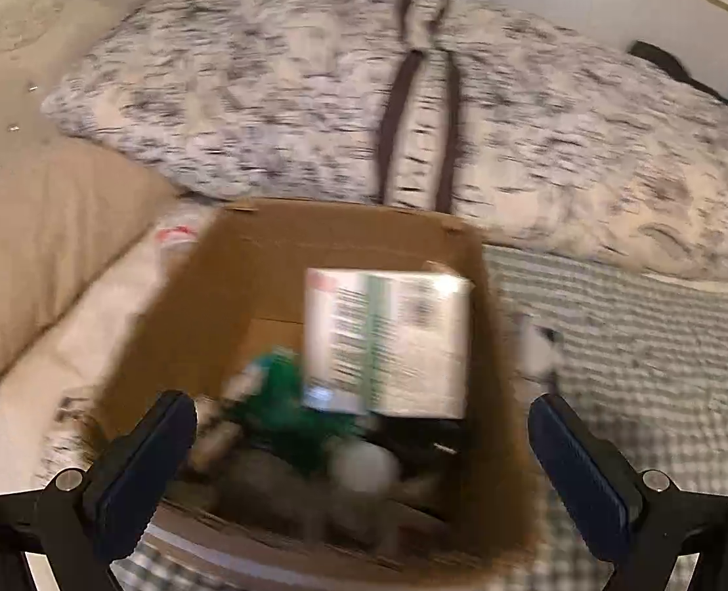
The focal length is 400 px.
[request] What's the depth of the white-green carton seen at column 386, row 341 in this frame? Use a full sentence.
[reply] The white-green carton seen at column 386, row 341 appears at a camera distance of 21 cm.
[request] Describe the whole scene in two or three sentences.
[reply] An open brown cardboard box holds a jumble of items, including a white carton with a green stripe and something green. It sits on checked fabric, with a patterned cushion behind it and a plain tan one to the left. The picture is blurry, and two dark gripper fingers reach in from the lower left and right.
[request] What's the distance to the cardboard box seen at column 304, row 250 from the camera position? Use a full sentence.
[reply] Measured from the camera, the cardboard box seen at column 304, row 250 is 37 cm away.
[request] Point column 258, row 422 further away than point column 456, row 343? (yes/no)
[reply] Yes.
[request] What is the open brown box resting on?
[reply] Checked fabric
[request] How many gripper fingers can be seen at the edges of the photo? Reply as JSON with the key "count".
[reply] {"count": 2}
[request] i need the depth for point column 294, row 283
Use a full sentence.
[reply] The estimated depth of point column 294, row 283 from the camera is 39 cm.
